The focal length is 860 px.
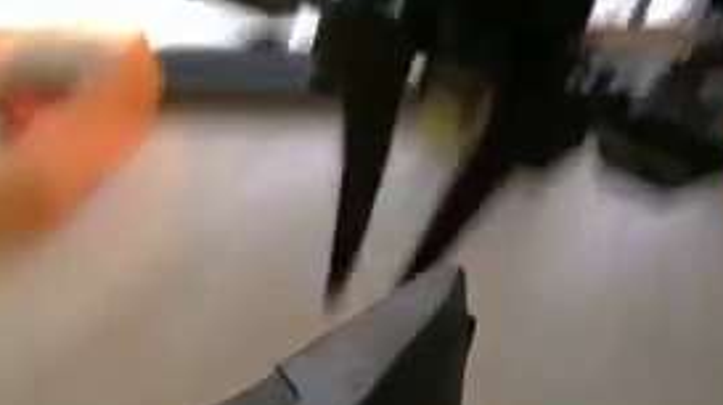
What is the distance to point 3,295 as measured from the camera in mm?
519

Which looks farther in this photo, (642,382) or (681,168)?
(642,382)

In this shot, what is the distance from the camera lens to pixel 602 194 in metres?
0.52

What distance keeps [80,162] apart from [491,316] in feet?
0.92

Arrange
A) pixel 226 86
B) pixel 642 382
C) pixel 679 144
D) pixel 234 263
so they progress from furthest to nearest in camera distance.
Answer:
pixel 226 86
pixel 234 263
pixel 642 382
pixel 679 144

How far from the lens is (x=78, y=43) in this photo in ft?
2.20

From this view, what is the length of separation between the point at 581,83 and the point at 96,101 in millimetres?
395

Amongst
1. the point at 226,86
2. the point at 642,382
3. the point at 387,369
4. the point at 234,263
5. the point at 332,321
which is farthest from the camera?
the point at 226,86

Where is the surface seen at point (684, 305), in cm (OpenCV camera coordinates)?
(17.0, 5.5, 43.2)

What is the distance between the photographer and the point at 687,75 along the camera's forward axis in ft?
1.87

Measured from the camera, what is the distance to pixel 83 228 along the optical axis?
563mm

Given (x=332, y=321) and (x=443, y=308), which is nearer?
(x=443, y=308)

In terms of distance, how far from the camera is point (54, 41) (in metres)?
0.68

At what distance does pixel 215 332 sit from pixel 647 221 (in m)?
0.25

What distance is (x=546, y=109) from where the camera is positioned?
0.26 m

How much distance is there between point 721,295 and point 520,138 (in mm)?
236

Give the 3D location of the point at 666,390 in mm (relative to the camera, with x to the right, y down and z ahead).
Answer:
(143, 89, 388)

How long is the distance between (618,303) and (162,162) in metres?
0.33

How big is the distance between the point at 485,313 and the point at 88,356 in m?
0.20

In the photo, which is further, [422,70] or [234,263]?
[234,263]

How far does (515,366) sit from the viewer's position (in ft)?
1.36

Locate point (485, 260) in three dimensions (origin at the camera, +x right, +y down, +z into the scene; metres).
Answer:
(0.071, 0.033, 0.484)

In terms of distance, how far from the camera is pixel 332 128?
624 mm
